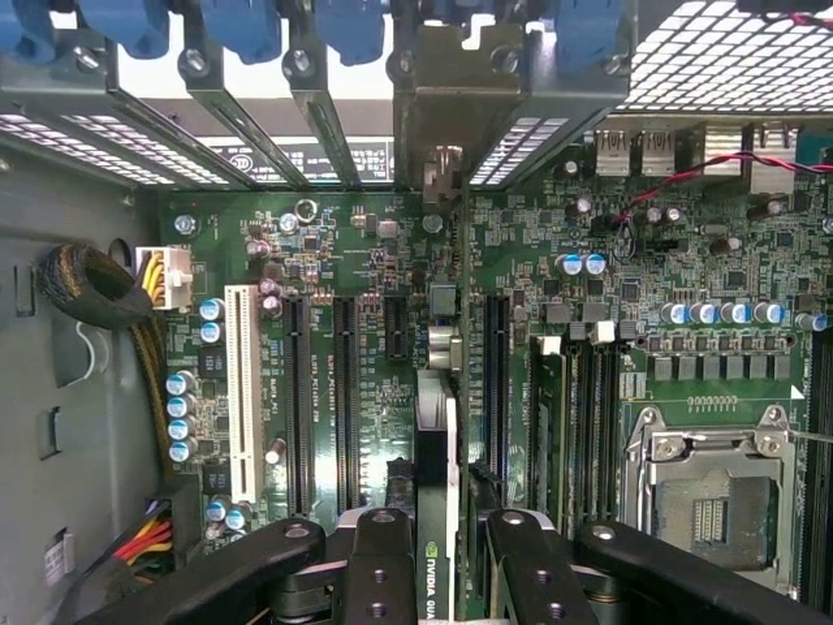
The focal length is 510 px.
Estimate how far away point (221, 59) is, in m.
0.098
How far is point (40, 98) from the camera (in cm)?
10.2
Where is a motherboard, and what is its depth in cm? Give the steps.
Position in the image: (626, 365)
Edge pixels: (169, 379), (809, 386)
Size in pixels = √((809 − 169)² + (386 − 379)²) = 640 px
Actual size ≈ 27.1 cm
Depth = focal length × actual size / size in pixels = 510 × 27.1 / 640 = 21.6 cm
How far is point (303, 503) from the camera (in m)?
0.213
